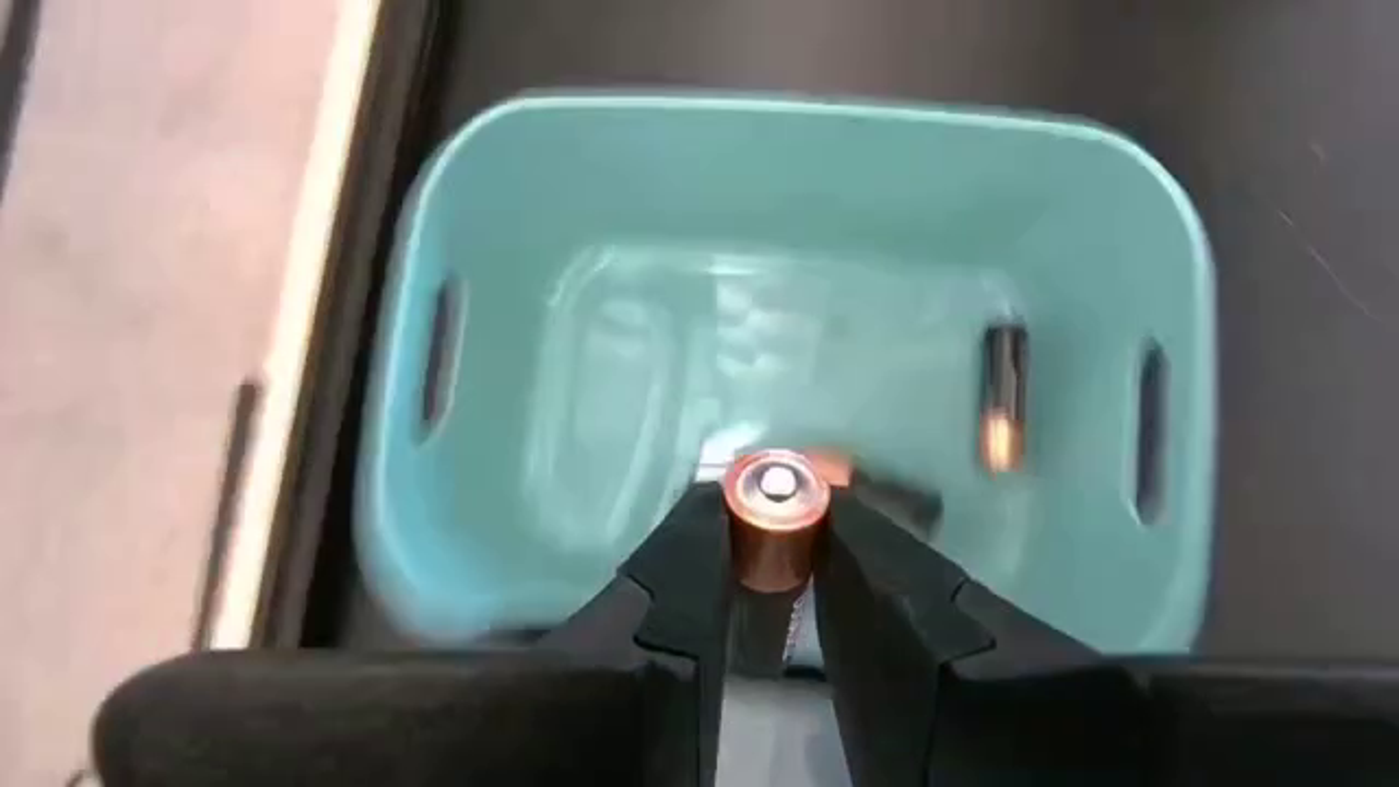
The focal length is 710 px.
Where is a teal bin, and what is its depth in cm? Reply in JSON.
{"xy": [547, 261], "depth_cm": 23.9}
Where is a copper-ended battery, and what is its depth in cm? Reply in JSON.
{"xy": [772, 501], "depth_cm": 9.3}
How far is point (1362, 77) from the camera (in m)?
0.250
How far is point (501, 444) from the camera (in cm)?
23.6
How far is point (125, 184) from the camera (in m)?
0.304
